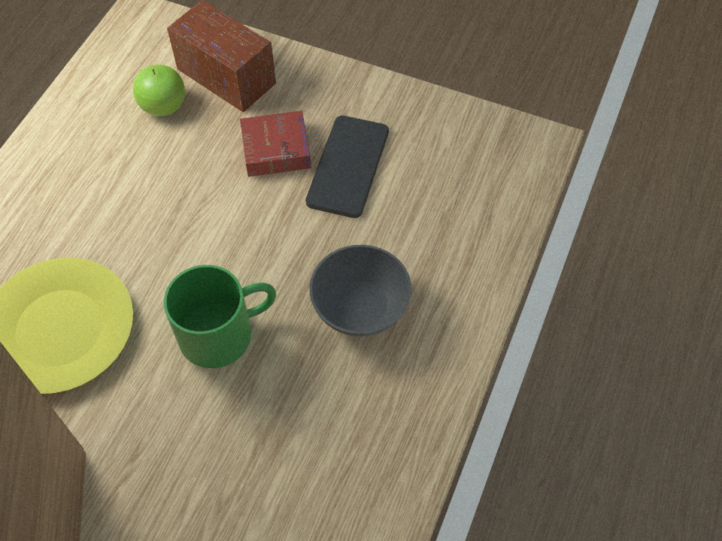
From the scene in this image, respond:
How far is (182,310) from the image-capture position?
1034 mm

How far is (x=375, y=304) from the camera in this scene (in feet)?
3.480

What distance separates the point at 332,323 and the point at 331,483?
0.173m

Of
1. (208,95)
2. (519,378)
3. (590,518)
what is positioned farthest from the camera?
(590,518)

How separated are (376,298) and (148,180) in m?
0.338

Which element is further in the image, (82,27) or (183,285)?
(82,27)

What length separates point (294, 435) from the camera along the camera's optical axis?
0.983m

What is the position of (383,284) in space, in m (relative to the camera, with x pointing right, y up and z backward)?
(0.027, -0.016, -1.069)

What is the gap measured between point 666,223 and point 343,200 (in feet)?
4.098

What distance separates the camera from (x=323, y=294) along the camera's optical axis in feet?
3.454

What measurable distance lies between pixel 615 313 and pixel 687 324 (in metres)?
0.158

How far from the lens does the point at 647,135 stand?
2.270 meters

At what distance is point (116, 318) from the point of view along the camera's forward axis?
1.044 meters

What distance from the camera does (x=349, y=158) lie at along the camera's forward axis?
3.820ft

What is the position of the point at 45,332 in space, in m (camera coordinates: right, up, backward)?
(-0.363, -0.071, -1.043)

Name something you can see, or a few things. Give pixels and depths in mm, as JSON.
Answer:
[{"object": "plate", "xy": [64, 321], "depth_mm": 1050}]

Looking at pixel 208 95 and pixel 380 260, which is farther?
pixel 208 95

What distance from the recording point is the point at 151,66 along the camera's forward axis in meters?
1.179
